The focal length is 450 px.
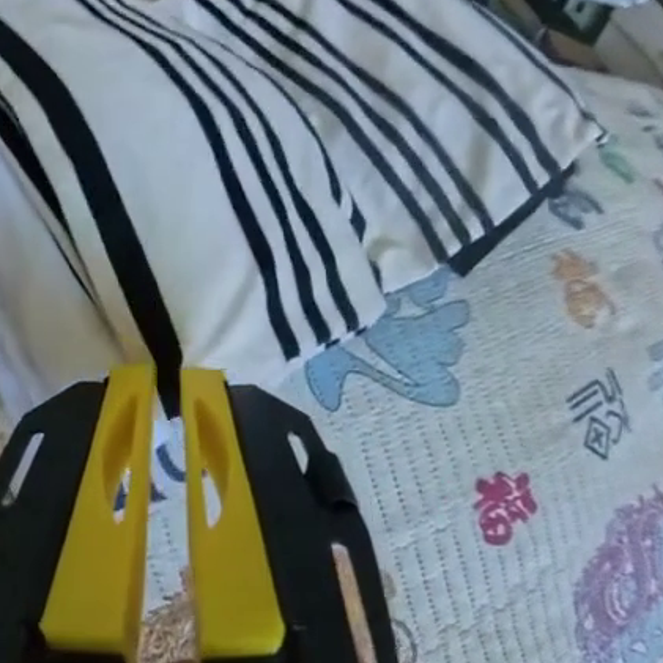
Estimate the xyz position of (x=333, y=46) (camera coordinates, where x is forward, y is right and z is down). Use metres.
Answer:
(0.264, 0.013, -0.181)

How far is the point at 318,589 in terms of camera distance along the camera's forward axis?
0.065 m

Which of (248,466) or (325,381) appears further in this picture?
(325,381)

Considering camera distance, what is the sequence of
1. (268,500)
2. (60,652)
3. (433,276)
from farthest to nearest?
1. (433,276)
2. (268,500)
3. (60,652)

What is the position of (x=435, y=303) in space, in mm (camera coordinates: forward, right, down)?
(321, 73, -20)

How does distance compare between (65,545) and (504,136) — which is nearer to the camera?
(65,545)

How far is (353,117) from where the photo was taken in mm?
263

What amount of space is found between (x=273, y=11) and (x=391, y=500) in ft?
1.066

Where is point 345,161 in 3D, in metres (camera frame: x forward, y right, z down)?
(0.263, 0.012, -0.100)

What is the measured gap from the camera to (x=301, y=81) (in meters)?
0.265

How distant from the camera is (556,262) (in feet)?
1.190

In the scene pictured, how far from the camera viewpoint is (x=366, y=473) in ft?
0.891

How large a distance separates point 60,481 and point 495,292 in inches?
12.70

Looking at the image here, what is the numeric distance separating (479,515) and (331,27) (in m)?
0.322

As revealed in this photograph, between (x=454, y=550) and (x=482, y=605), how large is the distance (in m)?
0.043

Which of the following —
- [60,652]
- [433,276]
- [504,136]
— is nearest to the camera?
[60,652]

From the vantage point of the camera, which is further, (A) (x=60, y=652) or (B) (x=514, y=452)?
(B) (x=514, y=452)

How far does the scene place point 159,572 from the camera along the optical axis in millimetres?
202

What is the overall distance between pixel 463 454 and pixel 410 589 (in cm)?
9.2

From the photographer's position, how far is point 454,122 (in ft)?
0.840

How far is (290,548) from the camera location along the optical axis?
71mm

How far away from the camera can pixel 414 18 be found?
257mm

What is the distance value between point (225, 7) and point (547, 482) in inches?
15.26
